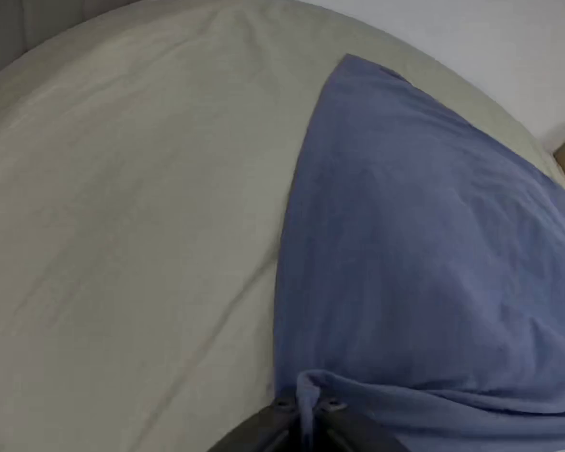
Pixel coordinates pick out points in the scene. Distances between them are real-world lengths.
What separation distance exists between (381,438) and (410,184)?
0.199 m

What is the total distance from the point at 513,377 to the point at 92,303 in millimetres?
277

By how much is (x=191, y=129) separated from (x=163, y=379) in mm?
152

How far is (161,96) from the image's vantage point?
7.59 inches

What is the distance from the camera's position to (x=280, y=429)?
6.7 cm

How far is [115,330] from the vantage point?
9.8 centimetres

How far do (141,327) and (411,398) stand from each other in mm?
143

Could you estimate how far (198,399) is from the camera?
0.097 meters

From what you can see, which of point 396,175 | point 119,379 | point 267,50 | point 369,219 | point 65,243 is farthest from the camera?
point 267,50

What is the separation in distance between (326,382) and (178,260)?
0.305ft

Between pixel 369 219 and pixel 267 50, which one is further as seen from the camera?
pixel 267 50

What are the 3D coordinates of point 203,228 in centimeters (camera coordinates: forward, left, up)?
(13.4, 4.0, -0.1)

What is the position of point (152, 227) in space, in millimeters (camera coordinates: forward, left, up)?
(128, 65, 1)

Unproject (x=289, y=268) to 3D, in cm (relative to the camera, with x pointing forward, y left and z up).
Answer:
(15.2, -0.4, -2.4)

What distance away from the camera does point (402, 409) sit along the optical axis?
0.380ft

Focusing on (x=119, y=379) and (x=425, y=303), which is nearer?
(x=119, y=379)

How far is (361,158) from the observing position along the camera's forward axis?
0.216 m

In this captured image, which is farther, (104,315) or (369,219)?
(369,219)

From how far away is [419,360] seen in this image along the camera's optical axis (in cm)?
13.4

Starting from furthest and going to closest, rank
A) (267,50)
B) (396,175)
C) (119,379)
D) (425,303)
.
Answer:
(267,50) > (396,175) > (425,303) > (119,379)

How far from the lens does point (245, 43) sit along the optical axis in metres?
0.293

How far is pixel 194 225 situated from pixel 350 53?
38.9cm

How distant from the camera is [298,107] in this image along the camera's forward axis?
222 mm
